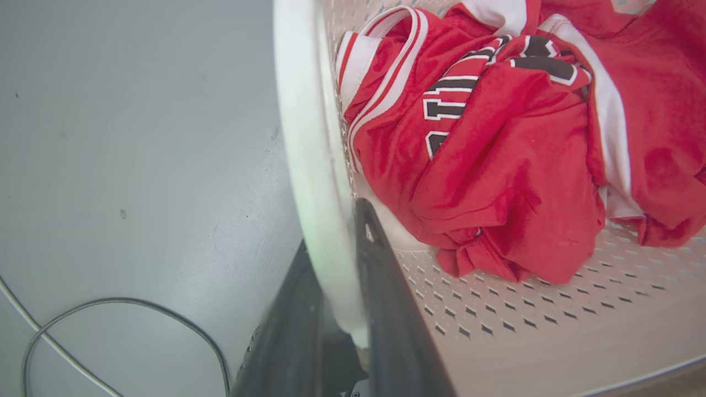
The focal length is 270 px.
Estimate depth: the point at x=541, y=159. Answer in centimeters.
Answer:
18.2
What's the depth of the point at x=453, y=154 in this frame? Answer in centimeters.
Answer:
18.7
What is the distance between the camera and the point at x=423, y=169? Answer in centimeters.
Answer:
20.3
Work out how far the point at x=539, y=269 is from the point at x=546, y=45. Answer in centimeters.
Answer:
16.3
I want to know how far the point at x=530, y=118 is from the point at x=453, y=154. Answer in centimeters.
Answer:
5.6
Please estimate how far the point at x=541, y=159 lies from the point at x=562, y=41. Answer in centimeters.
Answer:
10.3
